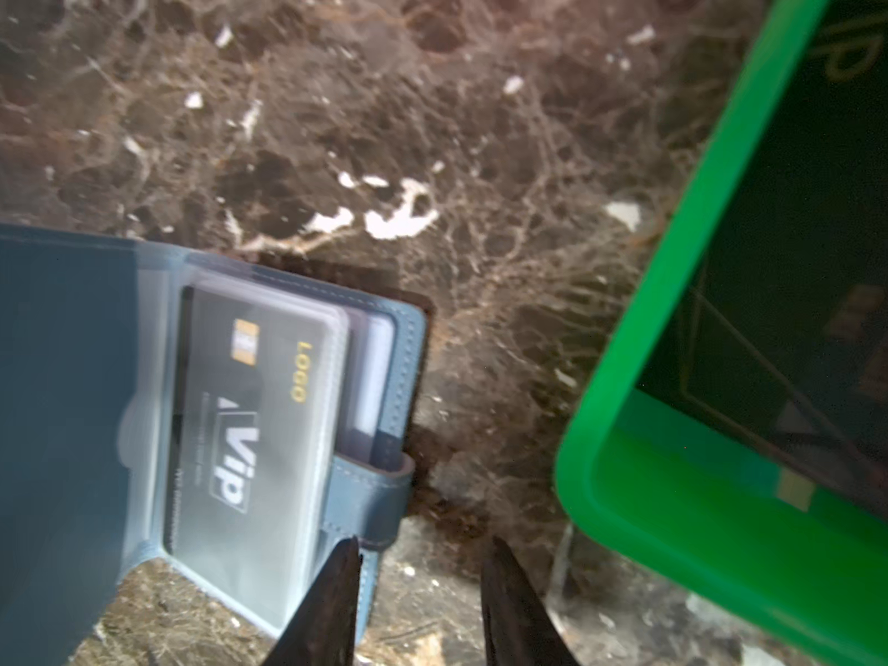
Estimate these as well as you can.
Prompt: Would you be wrong to say the black VIP credit card @ <260, 348> is in neither the centre nor the left of the picture? Answer in JSON.
Response: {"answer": "yes"}

Prompt: If a tool sits on the right side of the black VIP credit card @ <260, 348> in the camera's view and pushes it sideways, will the black VIP credit card @ <260, 348> move away from the gripper? Answer in JSON.
Response: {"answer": "yes"}

